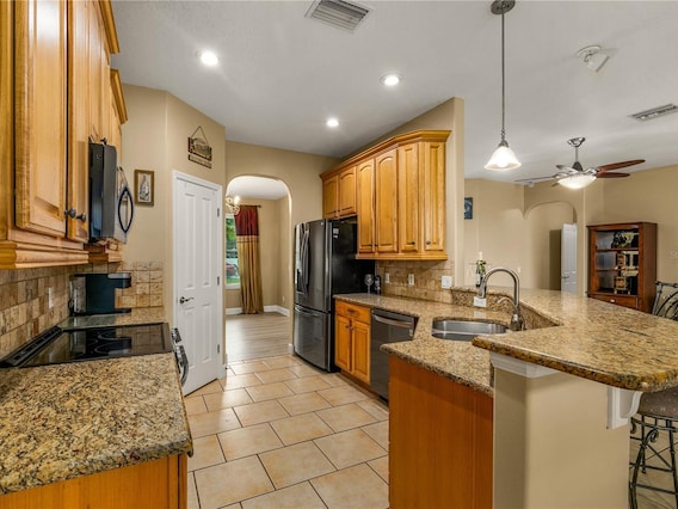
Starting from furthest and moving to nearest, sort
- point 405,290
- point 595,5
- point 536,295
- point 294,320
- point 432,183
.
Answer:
point 294,320 → point 405,290 → point 432,183 → point 536,295 → point 595,5

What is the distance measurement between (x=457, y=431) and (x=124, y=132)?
3.25 m

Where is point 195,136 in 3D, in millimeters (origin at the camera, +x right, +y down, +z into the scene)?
(-1399, -1140, 3449)

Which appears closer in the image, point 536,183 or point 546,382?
point 546,382

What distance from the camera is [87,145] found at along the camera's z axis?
49.1 inches

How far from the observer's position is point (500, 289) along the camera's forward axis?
3.08 metres

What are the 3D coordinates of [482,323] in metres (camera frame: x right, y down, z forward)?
(1.02, 0.49, 2.59)

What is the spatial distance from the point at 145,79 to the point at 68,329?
2.03 metres

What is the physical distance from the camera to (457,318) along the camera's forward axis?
8.73 ft

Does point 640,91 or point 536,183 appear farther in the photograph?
point 536,183

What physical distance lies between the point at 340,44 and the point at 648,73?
242 cm

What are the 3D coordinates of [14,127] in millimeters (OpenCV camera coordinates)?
(-656, -257, 710)

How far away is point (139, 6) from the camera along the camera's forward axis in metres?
2.05

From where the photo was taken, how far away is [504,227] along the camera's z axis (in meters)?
6.97

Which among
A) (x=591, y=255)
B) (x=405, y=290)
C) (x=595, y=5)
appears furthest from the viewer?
(x=591, y=255)

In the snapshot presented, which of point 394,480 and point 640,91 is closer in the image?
point 394,480

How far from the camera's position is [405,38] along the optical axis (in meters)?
2.37

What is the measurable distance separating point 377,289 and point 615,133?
3253mm

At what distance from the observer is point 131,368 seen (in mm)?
1350

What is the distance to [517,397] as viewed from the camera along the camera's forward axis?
3.47 ft

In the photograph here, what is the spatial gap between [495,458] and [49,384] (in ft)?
4.79

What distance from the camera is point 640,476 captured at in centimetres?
224

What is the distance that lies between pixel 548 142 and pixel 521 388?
448cm
